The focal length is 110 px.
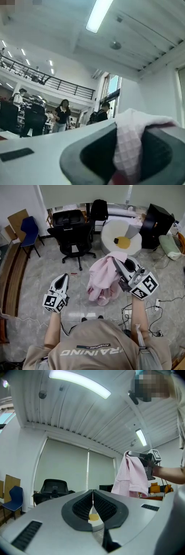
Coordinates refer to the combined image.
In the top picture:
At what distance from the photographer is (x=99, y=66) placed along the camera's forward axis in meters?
2.662

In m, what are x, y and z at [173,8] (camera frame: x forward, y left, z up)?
(0.921, -1.112, 1.201)

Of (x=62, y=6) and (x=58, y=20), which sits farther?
(x=58, y=20)

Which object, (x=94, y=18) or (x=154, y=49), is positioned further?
(x=154, y=49)

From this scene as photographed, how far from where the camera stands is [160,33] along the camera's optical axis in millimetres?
1446

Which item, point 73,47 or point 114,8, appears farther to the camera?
point 73,47

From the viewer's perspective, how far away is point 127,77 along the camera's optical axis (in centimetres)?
285.0

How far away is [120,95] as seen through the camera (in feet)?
12.985

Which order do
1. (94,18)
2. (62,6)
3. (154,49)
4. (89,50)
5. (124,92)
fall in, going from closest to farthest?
(94,18), (62,6), (154,49), (89,50), (124,92)

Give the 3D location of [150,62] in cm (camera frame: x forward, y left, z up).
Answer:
(235.3, -143.6, 71.1)

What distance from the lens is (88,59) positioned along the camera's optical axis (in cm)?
260.6

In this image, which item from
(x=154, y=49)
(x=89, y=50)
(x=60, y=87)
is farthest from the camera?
(x=60, y=87)

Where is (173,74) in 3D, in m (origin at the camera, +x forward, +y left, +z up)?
(1.733, -1.598, 0.286)

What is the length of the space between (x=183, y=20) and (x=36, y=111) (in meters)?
3.337

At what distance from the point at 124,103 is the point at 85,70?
3.272m

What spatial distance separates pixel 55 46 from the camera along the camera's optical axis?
246.9 centimetres

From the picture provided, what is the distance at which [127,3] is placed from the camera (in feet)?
3.834

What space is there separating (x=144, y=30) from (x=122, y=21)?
434mm

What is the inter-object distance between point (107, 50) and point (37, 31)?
1800mm

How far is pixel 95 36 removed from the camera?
6.734 feet

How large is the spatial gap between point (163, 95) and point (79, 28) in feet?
6.889

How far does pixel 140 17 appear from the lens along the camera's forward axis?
1302mm

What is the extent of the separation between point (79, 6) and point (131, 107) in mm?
2799
